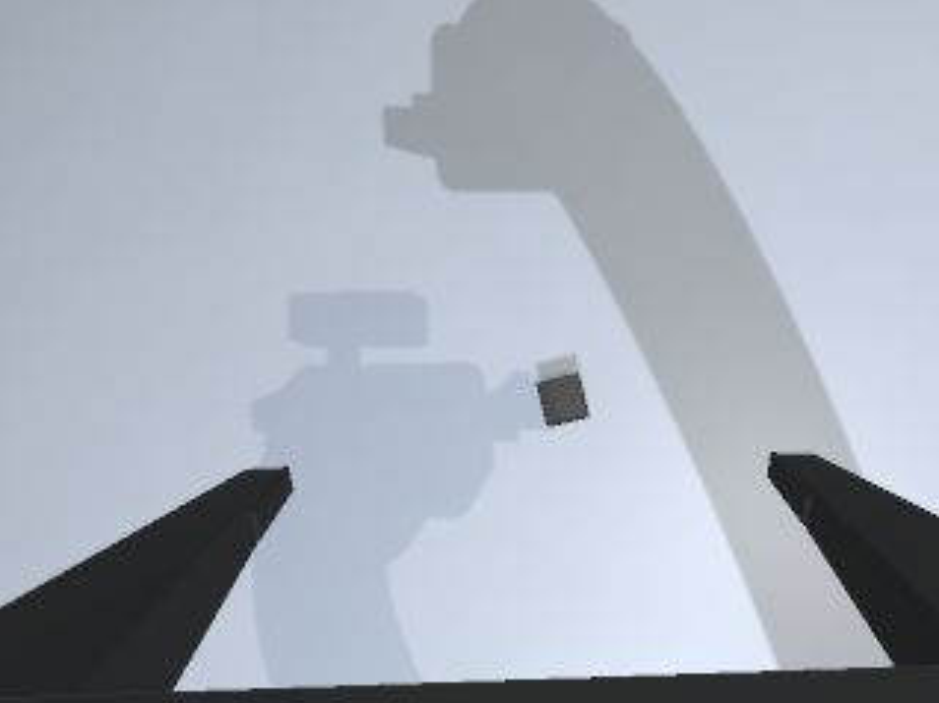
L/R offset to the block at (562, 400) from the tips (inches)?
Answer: 0.8 inches to the right
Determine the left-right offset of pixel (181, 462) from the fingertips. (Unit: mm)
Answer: 216 millimeters to the left
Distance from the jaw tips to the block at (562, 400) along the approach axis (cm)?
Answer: 22.1 centimeters
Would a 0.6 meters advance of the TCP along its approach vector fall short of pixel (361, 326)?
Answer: no
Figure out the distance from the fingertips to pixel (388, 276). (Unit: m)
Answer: 0.305 meters
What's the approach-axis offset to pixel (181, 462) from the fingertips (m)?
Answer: 0.256 meters
